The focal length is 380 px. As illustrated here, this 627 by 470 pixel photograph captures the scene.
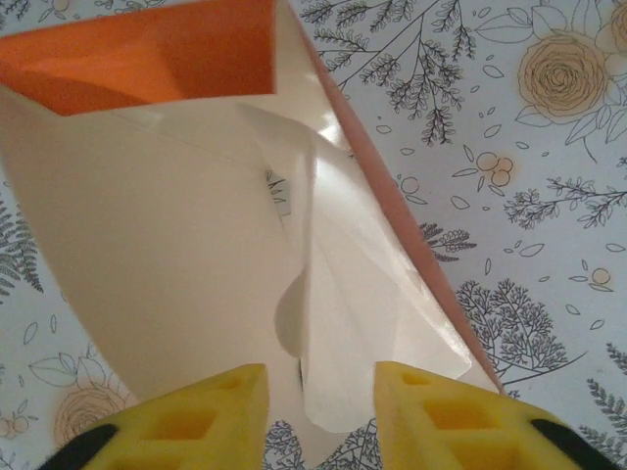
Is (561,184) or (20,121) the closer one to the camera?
(561,184)

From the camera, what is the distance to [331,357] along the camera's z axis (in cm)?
17.3

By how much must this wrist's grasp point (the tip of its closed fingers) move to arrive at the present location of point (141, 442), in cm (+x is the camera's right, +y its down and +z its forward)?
(-2.8, -0.3, -3.5)

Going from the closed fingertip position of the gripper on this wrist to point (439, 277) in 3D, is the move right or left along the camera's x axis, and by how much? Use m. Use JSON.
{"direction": "right", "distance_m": 0.056}

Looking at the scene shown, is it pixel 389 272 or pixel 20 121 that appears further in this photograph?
pixel 20 121

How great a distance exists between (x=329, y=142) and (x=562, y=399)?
15.7 centimetres

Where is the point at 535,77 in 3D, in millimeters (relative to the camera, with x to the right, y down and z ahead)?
(102, -73, 175)

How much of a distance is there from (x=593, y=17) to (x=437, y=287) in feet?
0.470

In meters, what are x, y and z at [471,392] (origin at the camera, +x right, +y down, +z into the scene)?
(0.030, 0.030, 0.073)

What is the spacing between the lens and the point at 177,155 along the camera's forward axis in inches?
7.33

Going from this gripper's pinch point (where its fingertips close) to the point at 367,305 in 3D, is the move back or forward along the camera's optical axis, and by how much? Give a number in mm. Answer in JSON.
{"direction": "forward", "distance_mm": 75}

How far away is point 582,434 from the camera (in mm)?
169

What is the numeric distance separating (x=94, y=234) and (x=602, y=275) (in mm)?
241

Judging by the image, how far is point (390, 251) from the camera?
0.168 meters

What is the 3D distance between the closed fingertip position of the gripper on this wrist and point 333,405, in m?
0.093

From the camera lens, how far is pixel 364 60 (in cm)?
18.2

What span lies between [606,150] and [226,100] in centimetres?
17.8

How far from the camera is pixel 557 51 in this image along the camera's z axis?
175mm

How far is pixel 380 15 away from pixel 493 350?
6.54 inches

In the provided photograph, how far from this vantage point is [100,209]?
18.8 cm

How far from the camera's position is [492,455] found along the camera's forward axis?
0.059 meters

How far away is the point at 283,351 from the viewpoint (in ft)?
0.592

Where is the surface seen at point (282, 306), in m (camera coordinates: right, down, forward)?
(-0.016, 0.034, 0.181)

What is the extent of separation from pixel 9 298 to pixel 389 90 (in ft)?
0.715
